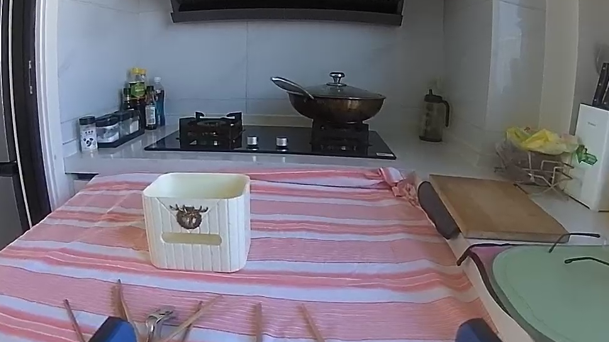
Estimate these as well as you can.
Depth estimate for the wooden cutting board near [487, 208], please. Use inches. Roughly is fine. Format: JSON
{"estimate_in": 27}
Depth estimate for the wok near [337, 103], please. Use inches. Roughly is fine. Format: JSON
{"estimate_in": 45}
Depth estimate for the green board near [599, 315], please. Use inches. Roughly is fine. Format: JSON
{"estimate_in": 14}
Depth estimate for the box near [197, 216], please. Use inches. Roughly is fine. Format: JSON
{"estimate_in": 22}
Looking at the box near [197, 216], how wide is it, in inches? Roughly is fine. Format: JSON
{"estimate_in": 7}
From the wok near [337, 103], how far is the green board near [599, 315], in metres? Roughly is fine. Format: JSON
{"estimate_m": 0.93}
